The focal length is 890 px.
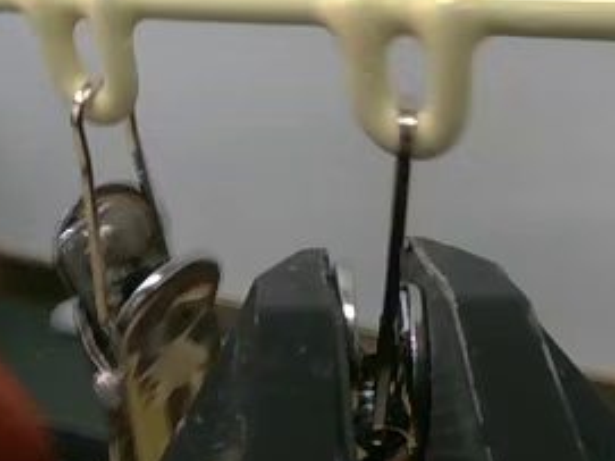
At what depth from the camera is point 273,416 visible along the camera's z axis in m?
0.07

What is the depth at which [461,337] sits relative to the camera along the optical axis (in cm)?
7.8

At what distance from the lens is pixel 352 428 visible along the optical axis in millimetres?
69

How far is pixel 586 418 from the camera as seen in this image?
0.07 metres

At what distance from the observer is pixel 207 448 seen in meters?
0.07

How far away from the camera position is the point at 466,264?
0.09m

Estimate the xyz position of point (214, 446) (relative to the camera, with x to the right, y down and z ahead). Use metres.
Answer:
(-0.007, 0.016, 0.069)

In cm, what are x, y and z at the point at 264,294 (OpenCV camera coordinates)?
(-0.4, 0.6, 8.5)

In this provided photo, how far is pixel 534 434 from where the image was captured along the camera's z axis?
0.07 metres

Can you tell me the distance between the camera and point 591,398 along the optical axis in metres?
0.07

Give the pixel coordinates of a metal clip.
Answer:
(391,423)
